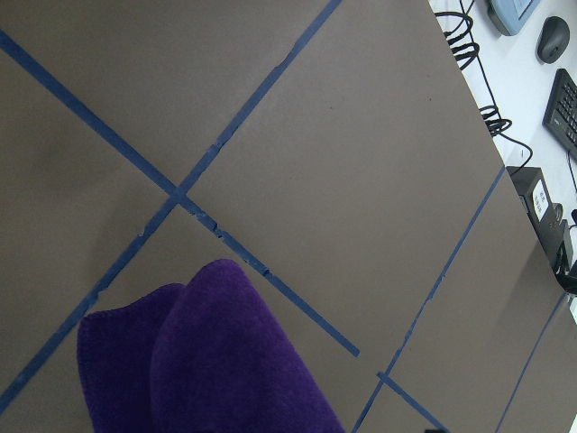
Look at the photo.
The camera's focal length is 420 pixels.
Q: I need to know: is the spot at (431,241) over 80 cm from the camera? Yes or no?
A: No
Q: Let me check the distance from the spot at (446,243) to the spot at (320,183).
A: 26.9 cm
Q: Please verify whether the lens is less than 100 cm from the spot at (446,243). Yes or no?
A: Yes
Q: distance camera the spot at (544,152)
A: 99.9 cm
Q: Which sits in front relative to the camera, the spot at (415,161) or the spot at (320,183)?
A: The spot at (320,183)
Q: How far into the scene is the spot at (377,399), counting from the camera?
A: 58.0 cm
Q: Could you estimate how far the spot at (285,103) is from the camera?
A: 42.7 cm
